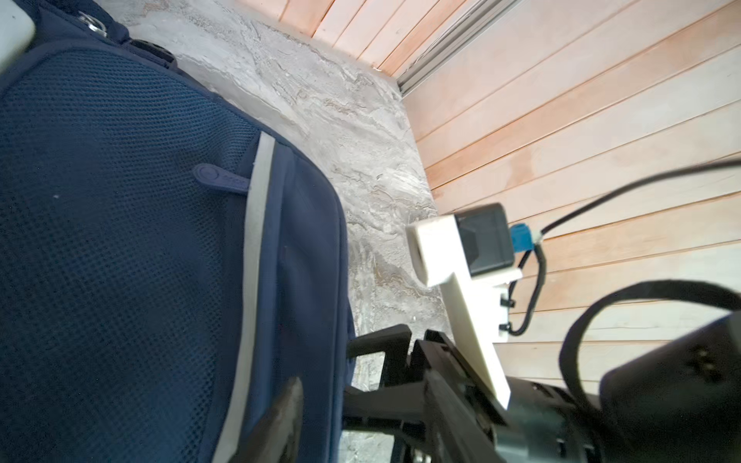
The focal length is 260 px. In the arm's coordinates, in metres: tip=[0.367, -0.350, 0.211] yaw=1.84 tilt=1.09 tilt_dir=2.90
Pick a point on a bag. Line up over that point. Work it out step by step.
Bag: at (120, 240)
Spot straight below the gripper: (267, 378)
Gap right in the picture ~ -0.079 m
Gap up in the picture ~ 0.057 m
Picture right, in the arm's axes = (cos(yaw), sin(yaw)) = (cos(1.84), sin(1.84)) = (-0.266, 0.964)
Picture up, in the arm's axes = (-sin(yaw), cos(yaw)) = (-0.964, -0.266)
Move = gap right * picture right + gap up * picture up = -0.079 * (-0.266, 0.964) + 0.057 * (-0.964, -0.266) = (-0.034, -0.091) m
Target = tip + move = (0.367, -0.350) + (-0.034, -0.091) = (0.333, -0.441) m
Length of the move = sqrt((-0.034)**2 + (-0.091)**2) = 0.097 m
Lined up already (within 0.02 m)? 0.097 >= 0.02, so no
